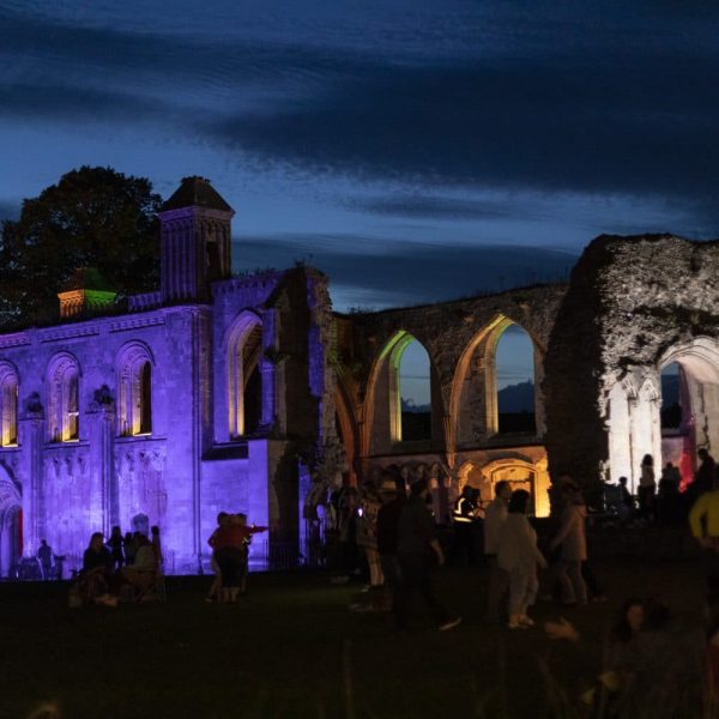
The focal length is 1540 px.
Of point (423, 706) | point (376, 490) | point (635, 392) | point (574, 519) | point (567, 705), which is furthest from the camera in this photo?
point (635, 392)

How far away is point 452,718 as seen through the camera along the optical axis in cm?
1078

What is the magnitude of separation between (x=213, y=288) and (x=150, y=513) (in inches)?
255

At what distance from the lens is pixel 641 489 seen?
27.8m

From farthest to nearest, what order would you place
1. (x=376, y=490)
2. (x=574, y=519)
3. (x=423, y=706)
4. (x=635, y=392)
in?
(x=635, y=392), (x=376, y=490), (x=574, y=519), (x=423, y=706)

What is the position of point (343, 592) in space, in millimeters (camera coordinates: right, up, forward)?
(-245, -3528, 23344)

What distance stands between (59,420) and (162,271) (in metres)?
6.05

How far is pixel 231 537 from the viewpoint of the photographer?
75.0 feet

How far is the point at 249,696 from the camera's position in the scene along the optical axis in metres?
12.0

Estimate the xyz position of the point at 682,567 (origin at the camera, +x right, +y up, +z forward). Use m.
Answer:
(4.87, -3.13, 23.23)

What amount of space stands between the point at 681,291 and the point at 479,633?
17972 millimetres

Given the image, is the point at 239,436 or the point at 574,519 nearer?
the point at 574,519

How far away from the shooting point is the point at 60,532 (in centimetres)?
4472

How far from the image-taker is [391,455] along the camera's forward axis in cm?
4641

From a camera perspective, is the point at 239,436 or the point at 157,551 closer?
the point at 157,551

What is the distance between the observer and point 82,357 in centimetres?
4528

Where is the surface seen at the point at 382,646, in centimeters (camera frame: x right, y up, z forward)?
(23, -284, 1524)

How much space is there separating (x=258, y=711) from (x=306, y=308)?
3073 cm

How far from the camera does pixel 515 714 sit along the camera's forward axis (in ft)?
35.3

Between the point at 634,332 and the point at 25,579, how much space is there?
20720 millimetres

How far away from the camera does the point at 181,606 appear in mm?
22188

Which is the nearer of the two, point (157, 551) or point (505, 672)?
point (505, 672)

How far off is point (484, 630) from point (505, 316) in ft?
92.6
